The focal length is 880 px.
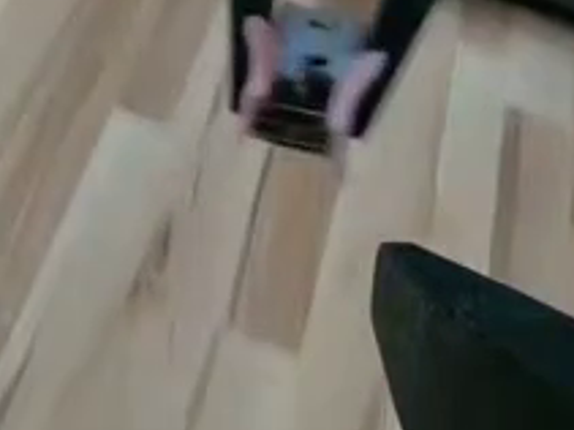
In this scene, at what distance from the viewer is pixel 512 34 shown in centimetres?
62.0

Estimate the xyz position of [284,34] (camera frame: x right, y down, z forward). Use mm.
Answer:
(-1, -39, 193)

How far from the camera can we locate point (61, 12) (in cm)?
50.8

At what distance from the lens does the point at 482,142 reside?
56.0cm

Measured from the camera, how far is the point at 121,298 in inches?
16.91

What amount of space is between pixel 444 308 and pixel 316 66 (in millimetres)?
107

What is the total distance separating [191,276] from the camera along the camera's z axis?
44.9cm

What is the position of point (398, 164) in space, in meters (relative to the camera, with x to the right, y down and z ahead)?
(0.061, -0.030, 0.530)

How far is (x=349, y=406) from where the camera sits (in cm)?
44.1

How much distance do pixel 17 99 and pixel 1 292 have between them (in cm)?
11.7

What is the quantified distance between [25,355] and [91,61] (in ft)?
0.600

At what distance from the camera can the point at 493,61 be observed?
1.972 feet

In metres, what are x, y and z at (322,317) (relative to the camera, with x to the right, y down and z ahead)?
(0.015, 0.051, 0.462)

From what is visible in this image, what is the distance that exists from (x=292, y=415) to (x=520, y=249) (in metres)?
0.175

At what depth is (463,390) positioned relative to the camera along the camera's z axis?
0.092 m

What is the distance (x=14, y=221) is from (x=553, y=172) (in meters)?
0.321

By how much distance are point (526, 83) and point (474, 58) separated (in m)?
0.035

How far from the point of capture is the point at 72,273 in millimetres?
427
